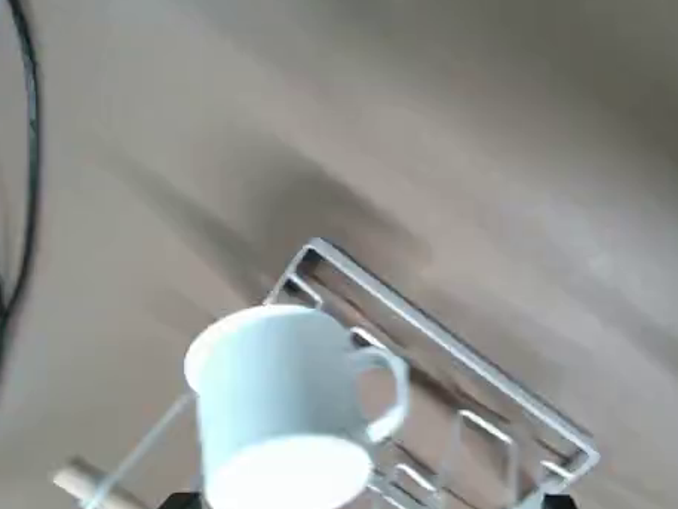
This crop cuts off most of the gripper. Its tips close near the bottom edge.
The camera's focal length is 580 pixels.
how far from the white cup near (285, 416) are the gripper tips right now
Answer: approximately 3 inches
